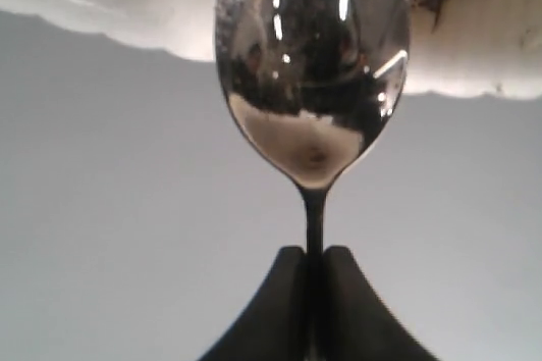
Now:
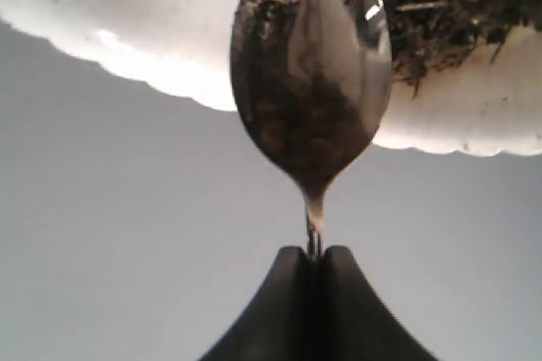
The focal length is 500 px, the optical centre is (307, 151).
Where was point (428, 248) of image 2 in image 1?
[497, 182]
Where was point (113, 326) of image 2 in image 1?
[185, 277]
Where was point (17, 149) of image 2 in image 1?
[74, 114]
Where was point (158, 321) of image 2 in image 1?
[227, 270]
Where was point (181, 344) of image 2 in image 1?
[251, 290]
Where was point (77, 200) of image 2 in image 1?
[137, 159]
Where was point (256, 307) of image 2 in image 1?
on the gripper
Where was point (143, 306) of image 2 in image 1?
[211, 256]
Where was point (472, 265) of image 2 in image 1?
out of view
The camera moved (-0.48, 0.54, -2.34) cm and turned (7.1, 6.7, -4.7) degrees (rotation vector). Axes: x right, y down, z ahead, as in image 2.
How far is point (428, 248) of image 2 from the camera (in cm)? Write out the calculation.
Match in image 1: (497, 182)
Lens distortion: small
Without the rotation = (497, 182) rotated by (-7.1, -6.7, 4.7) degrees = (430, 256)
Parallax in y = 256 - 248 = 8 px, too small to triangulate
Depth by eye ≈ 63.5 cm
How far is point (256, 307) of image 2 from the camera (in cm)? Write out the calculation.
Match in image 1: it moves with the camera, so can't triangulate
Depth by eye ≈ 8.8 cm
